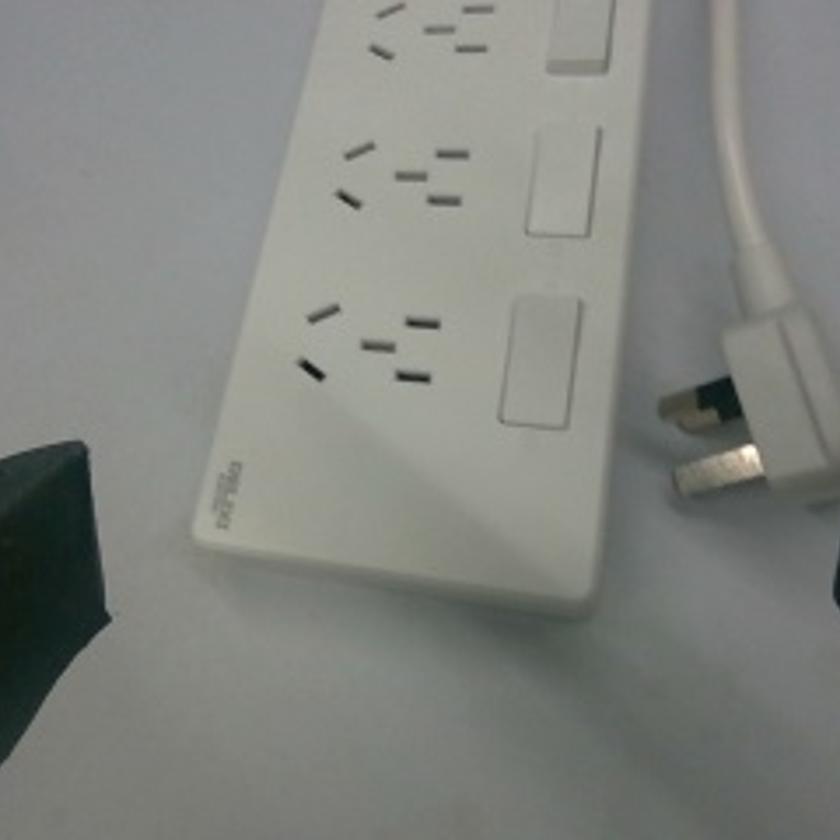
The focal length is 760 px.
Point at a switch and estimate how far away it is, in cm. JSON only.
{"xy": [547, 313], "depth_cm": 16.0}
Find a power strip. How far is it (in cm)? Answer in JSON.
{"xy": [414, 453], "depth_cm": 15.8}
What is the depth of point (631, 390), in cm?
17.7
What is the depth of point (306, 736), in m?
0.17
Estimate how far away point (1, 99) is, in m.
0.26
